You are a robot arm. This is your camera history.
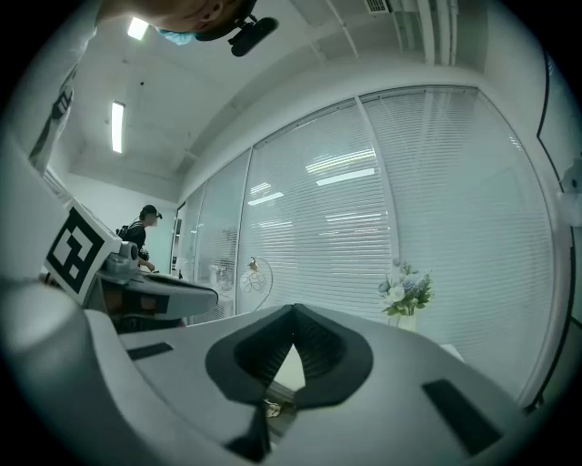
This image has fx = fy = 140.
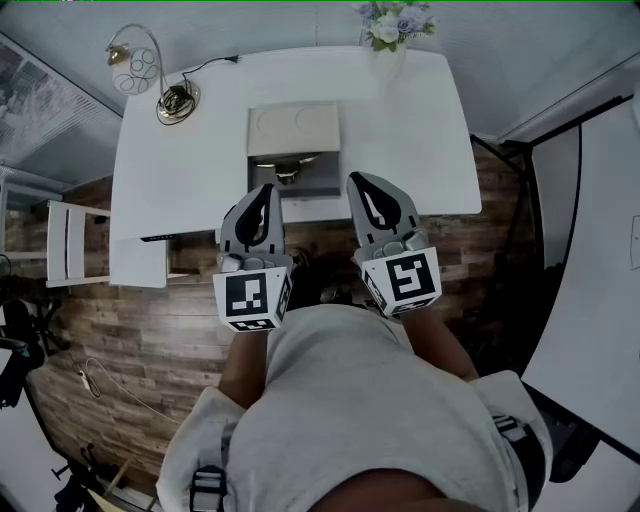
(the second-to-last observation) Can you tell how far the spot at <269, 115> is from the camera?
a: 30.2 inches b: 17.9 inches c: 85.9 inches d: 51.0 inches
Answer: d
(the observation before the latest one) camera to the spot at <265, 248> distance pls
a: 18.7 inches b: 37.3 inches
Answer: b
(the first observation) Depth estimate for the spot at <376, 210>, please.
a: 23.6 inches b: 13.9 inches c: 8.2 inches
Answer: a
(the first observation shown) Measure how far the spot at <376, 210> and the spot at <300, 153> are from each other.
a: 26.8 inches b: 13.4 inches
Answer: a
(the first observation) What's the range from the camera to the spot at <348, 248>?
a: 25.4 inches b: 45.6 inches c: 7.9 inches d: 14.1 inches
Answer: a
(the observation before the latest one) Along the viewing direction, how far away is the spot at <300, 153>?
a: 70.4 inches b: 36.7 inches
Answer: b
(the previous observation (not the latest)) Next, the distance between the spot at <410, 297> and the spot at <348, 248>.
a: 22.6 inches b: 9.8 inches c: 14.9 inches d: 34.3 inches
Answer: c
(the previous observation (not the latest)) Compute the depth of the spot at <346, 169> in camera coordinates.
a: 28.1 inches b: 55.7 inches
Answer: a
